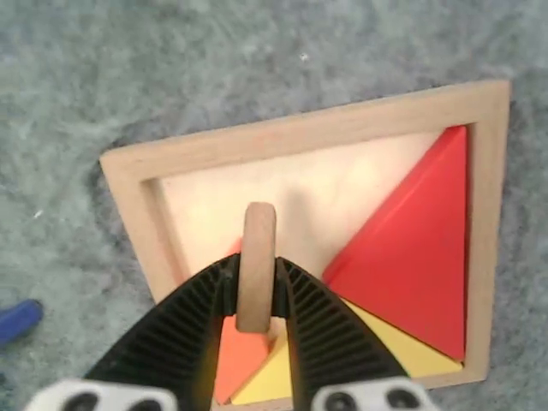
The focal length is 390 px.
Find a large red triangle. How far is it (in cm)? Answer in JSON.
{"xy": [411, 248], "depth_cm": 13.5}
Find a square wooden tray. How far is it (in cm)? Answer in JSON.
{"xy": [300, 128], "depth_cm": 11.9}
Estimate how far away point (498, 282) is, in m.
0.152
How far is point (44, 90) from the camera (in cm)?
11.7
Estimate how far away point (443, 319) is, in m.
0.148
